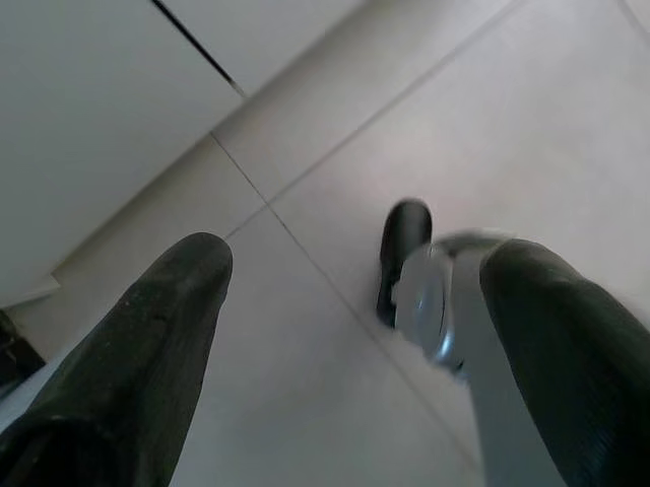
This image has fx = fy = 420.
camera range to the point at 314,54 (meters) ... 0.579
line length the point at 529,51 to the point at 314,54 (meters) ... 0.298
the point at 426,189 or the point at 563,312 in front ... point at 563,312
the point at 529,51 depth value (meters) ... 0.569
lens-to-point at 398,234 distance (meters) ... 0.575
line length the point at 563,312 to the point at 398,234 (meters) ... 0.508
